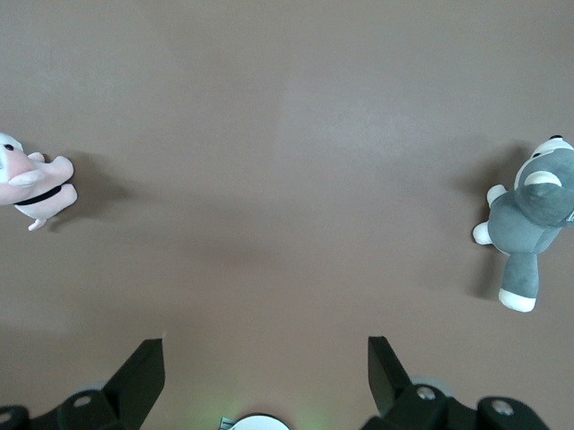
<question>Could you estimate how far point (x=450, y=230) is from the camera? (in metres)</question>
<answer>About 0.637 m</answer>
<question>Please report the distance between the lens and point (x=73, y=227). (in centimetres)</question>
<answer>About 65.9 cm</answer>
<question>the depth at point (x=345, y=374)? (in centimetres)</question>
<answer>About 69.2 cm</answer>
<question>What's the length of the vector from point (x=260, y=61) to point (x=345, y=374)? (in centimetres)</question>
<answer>About 61.6 cm</answer>
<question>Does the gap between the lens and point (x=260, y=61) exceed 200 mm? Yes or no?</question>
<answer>Yes</answer>
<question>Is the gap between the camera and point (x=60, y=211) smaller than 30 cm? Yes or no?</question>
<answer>No</answer>
